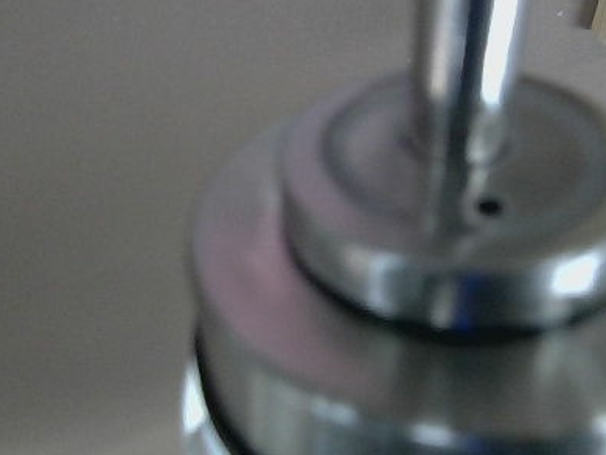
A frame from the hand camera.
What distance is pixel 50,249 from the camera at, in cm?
Looks like 30.5 cm.

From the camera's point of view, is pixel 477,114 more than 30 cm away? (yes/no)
No

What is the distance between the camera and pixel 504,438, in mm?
146 mm.

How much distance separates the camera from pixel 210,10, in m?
Somewhere near 0.251 m.

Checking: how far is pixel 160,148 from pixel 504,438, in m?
They're about 0.186 m apart.

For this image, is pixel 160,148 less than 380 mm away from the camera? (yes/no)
Yes

